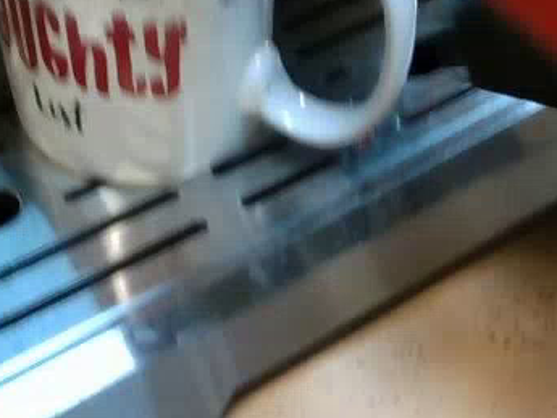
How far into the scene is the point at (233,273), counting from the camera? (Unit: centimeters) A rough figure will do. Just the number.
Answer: 27
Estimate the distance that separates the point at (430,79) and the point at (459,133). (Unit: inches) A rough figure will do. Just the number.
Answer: 1
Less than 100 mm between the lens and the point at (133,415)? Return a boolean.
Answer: false
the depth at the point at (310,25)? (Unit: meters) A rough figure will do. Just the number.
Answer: 0.34
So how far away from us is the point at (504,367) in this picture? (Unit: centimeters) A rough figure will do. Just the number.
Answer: 31
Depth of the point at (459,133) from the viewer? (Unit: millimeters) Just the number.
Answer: 304
